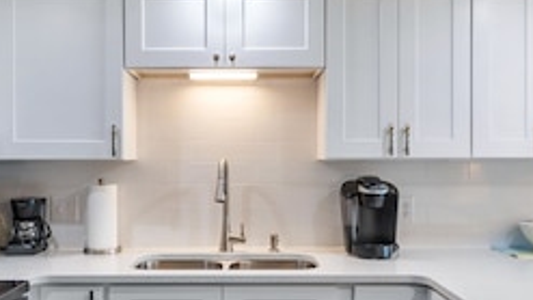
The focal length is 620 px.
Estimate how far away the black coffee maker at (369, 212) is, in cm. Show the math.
Edges: (369, 175), (369, 259)
Physical size ≈ 36.3 cm
Apparent size = 259 − 175 = 84 px
Depth = focal length × physical size ÷ apparent size = 620 × 36.3 ÷ 84 = 267.9 cm
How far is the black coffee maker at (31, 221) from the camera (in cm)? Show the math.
Edges: (28, 196), (28, 253)
Physical size ≈ 25.4 cm
Apparent size = 253 − 196 = 57 px
Depth = focal length × physical size ÷ apparent size = 620 × 25.4 ÷ 57 = 276.3 cm
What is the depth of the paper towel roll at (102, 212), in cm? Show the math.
Edges: (102, 180), (102, 254)
Physical size ≈ 33.2 cm
Apparent size = 254 − 180 = 74 px
Depth = focal length × physical size ÷ apparent size = 620 × 33.2 ÷ 74 = 278.2 cm
